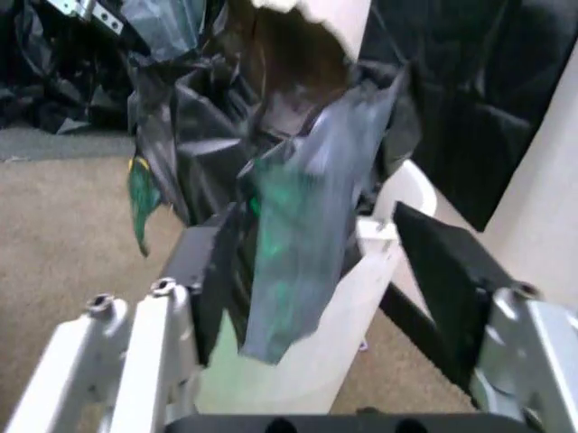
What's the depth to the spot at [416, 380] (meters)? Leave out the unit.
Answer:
0.50
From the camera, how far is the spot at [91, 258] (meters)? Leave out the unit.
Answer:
0.49
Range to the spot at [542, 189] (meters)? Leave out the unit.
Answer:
0.40
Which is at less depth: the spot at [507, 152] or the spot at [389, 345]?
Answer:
spot at [507, 152]
